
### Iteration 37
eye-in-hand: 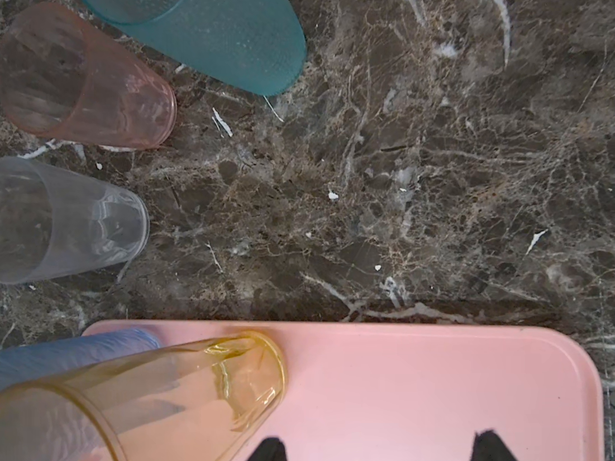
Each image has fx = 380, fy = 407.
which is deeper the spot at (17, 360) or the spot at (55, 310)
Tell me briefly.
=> Looks like the spot at (55, 310).
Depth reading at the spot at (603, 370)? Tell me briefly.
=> It's roughly 7.5 inches from the lens.
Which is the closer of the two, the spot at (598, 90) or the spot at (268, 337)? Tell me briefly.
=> Pretty sure it's the spot at (598, 90).
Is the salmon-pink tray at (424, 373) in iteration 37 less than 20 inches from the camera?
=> Yep

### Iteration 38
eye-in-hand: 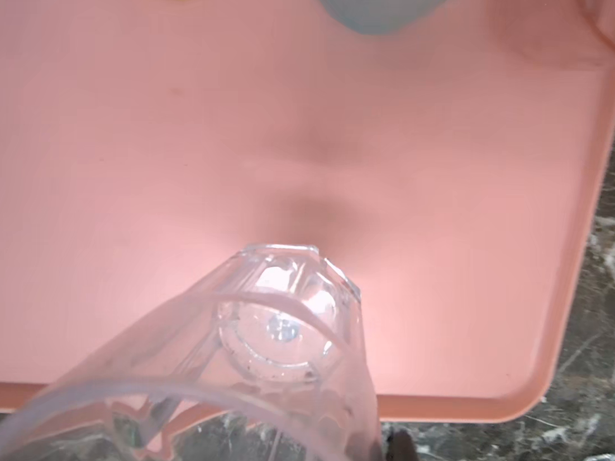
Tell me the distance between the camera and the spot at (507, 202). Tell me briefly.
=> I'd estimate 7.7 inches.
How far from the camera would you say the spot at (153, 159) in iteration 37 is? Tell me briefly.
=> Maybe 13.1 inches.
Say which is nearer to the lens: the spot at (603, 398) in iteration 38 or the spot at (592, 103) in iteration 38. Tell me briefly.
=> The spot at (592, 103) in iteration 38, it seems.
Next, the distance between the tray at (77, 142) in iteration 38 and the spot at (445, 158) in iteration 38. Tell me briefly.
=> It comes to 7.2 inches.
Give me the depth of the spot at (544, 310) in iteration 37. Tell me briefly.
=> About 8.1 inches.
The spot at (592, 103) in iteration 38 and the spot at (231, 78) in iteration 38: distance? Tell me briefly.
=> Roughly 7.5 inches.
